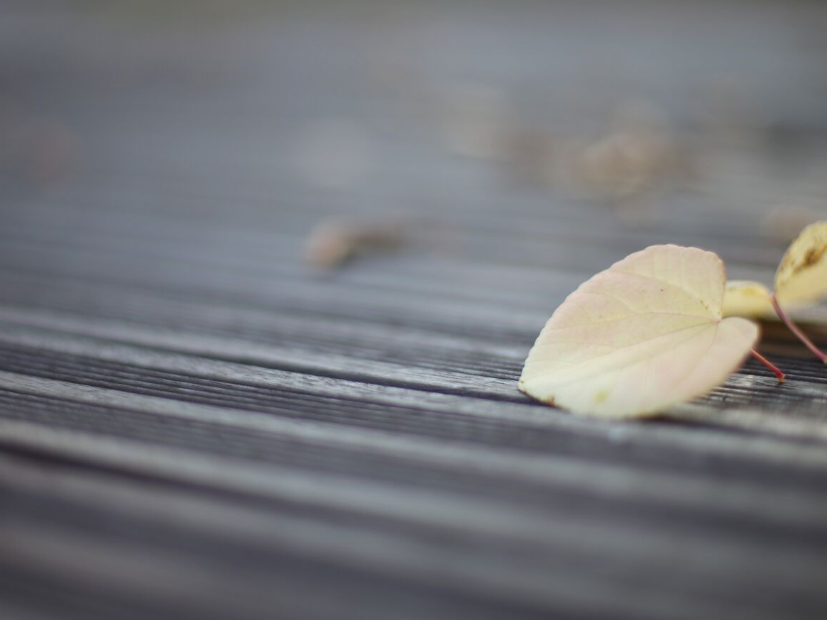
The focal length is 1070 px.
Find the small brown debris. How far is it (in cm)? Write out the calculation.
Position in the image: (350, 241)
Endpoints: (304, 249), (405, 230)
Size in pixels = sqrt((405 - 304)**2 + (249 - 230)**2) = 103 px
Physical size ~ 4.0 cm
Depth = focal length * physical size / size in pixels = 1070 * 4.0 / 103 = 41.6 cm
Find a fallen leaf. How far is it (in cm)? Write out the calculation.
Position in the image: (638, 336)
Endpoints: (518, 386), (720, 302)
Size in pixels = sqrt((720 - 518)**2 + (386 - 302)**2) = 219 px
Physical size ~ 5.3 cm
Depth = focal length * physical size / size in pixels = 1070 * 5.3 / 219 = 25.9 cm
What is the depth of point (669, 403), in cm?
24.6
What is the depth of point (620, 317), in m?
0.26
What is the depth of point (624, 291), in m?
0.26
